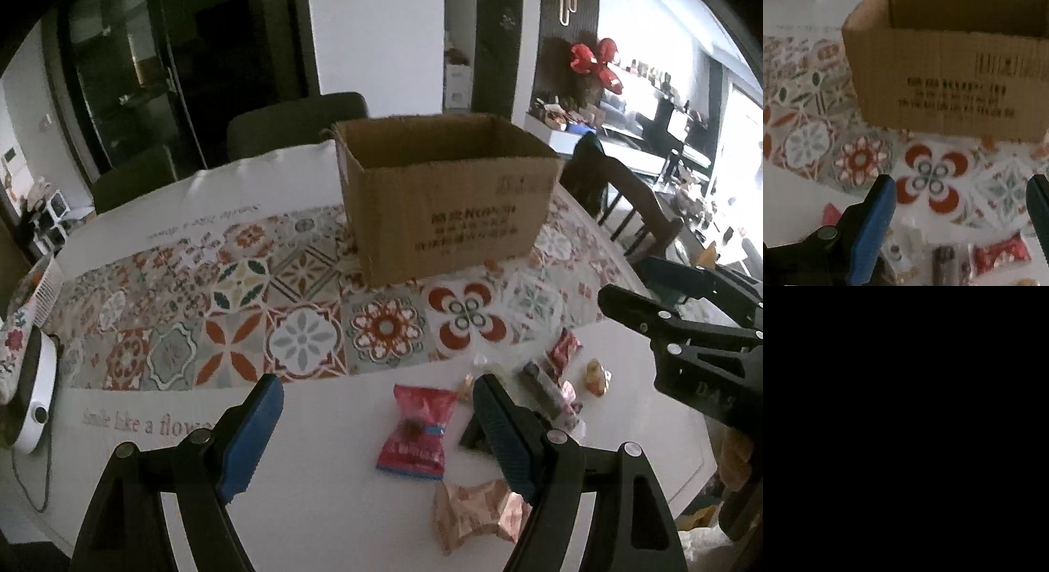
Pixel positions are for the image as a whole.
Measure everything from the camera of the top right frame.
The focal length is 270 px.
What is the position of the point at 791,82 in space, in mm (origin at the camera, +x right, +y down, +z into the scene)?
(-210, -100, 454)

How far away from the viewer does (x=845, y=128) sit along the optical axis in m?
0.372

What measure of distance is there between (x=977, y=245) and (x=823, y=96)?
0.312m

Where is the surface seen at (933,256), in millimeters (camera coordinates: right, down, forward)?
(22, 109, 247)

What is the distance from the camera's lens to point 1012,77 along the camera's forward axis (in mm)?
236

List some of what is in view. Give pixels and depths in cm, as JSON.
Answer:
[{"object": "red-and-white pouch", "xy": [1003, 252], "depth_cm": 22.8}]

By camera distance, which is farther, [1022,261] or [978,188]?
[978,188]

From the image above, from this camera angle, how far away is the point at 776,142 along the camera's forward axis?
37.5cm

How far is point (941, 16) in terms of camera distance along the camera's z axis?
1.138 feet

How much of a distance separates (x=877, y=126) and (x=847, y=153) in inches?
2.17

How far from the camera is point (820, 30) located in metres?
0.556

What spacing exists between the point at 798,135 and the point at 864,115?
0.110 m

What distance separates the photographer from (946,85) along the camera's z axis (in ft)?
0.878

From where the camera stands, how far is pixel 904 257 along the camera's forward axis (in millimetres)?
256

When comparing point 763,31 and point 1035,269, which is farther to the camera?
point 763,31

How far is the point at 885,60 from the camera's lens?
261 mm

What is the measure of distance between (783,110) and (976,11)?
0.330 metres

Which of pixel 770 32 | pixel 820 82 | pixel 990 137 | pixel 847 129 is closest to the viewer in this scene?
pixel 990 137
